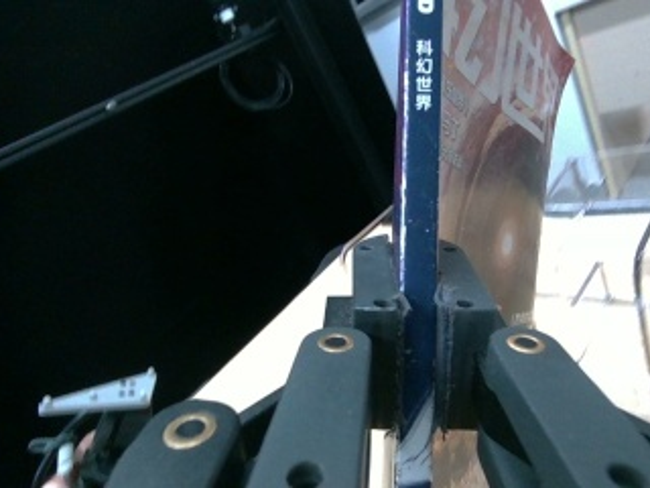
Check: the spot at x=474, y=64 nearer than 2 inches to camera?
No

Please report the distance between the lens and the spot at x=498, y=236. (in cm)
17.7 centimeters

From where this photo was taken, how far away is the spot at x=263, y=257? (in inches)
66.1 inches

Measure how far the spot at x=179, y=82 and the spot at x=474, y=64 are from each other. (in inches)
59.1 inches

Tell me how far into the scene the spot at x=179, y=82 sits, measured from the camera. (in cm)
146.2 centimeters

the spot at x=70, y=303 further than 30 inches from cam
Yes

